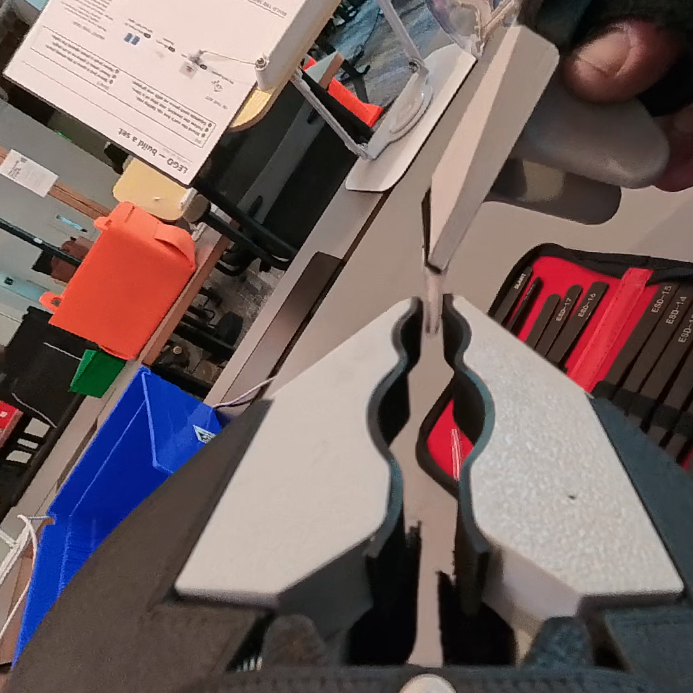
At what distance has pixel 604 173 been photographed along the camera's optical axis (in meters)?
0.136

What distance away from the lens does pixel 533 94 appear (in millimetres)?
128

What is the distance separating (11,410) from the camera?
14.277 feet

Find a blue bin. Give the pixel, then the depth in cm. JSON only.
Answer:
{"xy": [118, 458], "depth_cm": 69.9}

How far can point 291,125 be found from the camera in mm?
1589

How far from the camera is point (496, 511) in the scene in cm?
7.0

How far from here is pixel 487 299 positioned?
36.1 centimetres

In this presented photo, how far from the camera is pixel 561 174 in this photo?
0.163 metres

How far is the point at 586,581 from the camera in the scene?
0.195 ft

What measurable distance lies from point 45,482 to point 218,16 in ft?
6.615

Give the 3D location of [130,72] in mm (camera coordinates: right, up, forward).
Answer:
(-223, 295, 613)

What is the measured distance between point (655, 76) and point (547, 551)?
0.436 feet

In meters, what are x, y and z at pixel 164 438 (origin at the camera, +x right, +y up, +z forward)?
(-0.156, -0.085, 0.496)
